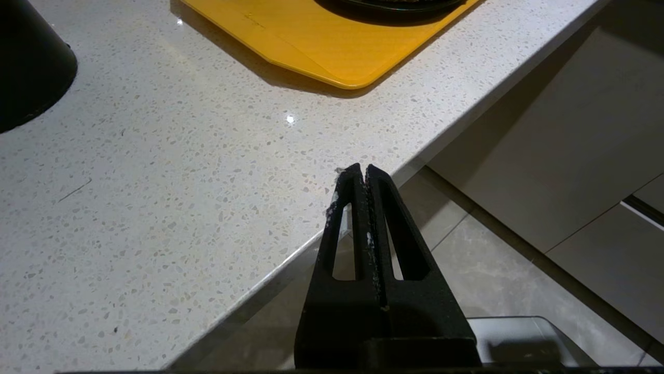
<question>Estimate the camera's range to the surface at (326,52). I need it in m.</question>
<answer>0.322</answer>
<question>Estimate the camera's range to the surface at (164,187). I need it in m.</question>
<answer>0.249</answer>
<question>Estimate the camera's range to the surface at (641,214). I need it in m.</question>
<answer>0.696</answer>
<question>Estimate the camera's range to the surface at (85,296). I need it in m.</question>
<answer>0.207</answer>
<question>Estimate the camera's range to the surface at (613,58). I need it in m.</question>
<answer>0.573</answer>
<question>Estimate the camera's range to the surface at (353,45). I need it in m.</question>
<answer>0.327</answer>
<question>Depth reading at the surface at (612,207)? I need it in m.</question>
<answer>0.735</answer>
